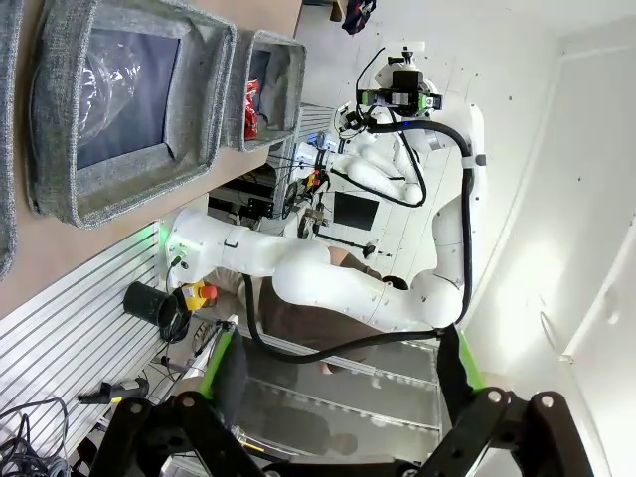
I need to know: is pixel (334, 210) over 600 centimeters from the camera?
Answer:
No.
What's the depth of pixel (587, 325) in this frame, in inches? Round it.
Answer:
~68 inches.
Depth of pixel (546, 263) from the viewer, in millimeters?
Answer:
~2495 millimeters.
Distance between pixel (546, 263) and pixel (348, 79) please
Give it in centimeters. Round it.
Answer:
~248 centimeters.
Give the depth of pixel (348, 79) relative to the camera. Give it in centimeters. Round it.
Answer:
~330 centimeters.
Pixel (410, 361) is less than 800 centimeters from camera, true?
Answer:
Yes.
